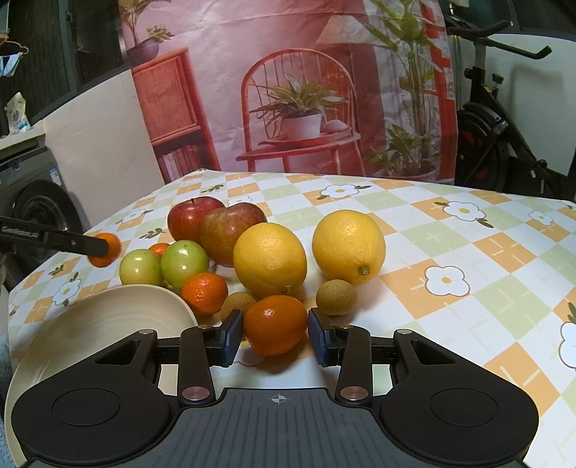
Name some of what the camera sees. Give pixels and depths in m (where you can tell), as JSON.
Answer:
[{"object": "cream plate", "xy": [101, 324], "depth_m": 0.208}, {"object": "washing machine", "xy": [32, 202]}, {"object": "printed backdrop", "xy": [306, 90], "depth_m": 0.803}]

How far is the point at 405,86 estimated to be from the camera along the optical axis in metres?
0.814

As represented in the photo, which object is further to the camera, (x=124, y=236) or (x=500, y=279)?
(x=124, y=236)

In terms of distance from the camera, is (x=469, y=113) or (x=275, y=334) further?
(x=469, y=113)

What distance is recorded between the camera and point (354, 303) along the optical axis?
6.92 inches

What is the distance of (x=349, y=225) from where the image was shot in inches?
7.30

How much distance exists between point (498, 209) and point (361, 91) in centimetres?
77.6

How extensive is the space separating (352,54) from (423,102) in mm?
357

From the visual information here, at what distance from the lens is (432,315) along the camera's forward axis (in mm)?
162

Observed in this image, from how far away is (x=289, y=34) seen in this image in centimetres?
68.4

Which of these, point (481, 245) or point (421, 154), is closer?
point (481, 245)

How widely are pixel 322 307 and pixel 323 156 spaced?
86.2 cm

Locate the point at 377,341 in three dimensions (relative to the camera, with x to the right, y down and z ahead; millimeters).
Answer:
(37, 33, 90)

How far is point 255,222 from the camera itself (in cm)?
23.7

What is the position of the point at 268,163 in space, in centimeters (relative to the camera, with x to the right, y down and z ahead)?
(-2.7, -31.7, 92.9)

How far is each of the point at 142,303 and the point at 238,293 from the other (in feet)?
0.314

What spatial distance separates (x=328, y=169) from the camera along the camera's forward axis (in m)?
0.963

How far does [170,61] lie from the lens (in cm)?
67.3
